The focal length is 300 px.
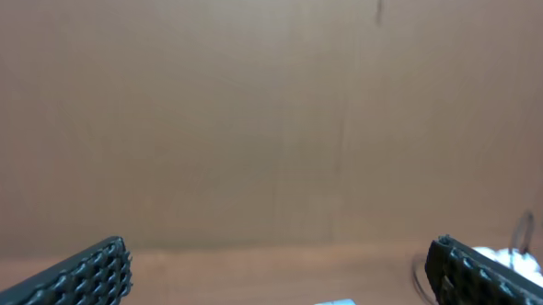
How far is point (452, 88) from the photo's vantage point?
0.705 meters

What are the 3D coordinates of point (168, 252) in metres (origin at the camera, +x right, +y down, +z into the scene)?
(-0.215, 0.209, 0.629)

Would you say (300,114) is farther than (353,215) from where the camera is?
No

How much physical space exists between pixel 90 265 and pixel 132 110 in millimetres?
550

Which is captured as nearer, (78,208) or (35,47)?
(35,47)

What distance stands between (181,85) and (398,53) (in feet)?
1.547

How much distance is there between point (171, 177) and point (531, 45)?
91.2 cm

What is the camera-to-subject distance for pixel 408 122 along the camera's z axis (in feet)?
2.293

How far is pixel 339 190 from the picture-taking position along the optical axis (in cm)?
69.9

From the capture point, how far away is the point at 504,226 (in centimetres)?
83.9

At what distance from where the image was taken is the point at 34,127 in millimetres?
548

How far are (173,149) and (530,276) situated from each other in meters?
0.726

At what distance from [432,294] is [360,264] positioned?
59.1 cm

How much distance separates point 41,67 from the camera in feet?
1.729

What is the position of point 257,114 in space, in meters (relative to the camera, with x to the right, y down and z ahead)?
(-0.029, -0.079, 0.620)

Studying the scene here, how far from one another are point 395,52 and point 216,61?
389 millimetres

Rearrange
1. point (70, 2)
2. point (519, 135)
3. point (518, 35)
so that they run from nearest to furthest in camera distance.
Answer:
point (70, 2)
point (518, 35)
point (519, 135)

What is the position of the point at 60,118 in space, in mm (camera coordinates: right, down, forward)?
(-392, -62, 552)

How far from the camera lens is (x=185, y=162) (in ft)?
2.008

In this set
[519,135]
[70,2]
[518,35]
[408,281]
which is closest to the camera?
[70,2]

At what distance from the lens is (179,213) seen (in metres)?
0.635

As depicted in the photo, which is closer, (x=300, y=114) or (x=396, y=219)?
(x=300, y=114)

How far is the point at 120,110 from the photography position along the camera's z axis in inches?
22.32
